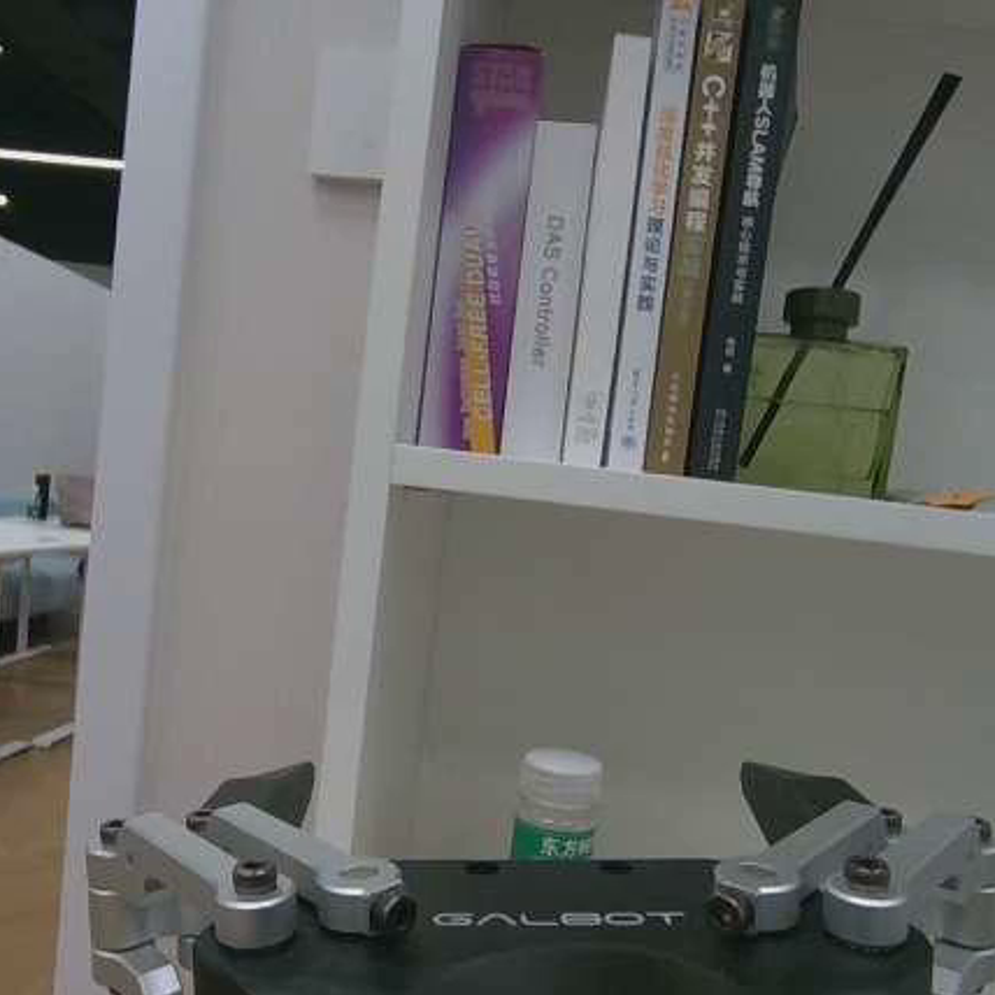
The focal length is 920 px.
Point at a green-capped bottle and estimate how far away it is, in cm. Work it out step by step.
Pixel: (556, 803)
Edge pixels: (519, 801), (595, 810)
Span in the image = sqrt((595 - 519)^2 + (810 - 801)^2) = 77 px
Real span: about 3.7 cm
Depth = focal length * real span / span in the image = 920 * 3.7 / 77 = 44.2 cm
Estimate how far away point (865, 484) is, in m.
0.505
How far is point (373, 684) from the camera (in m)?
0.436
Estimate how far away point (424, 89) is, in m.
0.396
